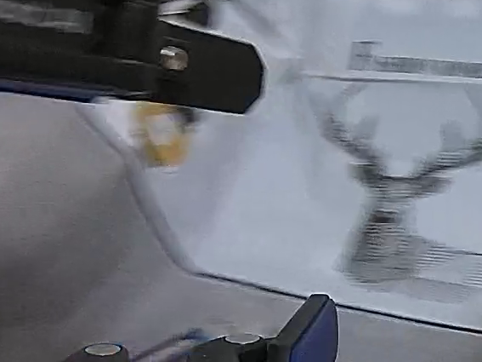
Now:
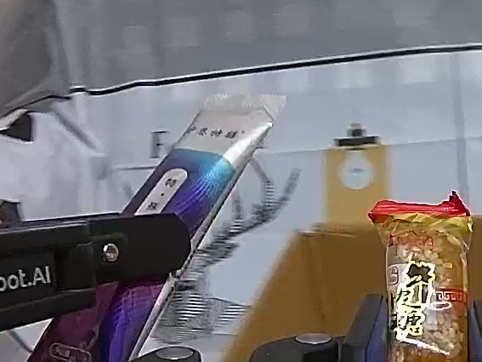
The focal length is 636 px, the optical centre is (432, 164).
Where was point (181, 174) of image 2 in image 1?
moved
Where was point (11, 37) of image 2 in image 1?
out of view
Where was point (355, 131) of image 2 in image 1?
out of view
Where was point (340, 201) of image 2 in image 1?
out of view
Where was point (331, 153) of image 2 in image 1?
out of view
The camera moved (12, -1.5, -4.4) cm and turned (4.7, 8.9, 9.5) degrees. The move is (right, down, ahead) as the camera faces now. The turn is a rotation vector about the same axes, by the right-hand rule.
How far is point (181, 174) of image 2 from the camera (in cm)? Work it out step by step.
Same point in image 1: it moved, so can't triangulate
Estimated depth: about 21.5 cm
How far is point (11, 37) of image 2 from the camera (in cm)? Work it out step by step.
Same point in image 1: out of view, so can't triangulate
Estimated depth: about 67.2 cm
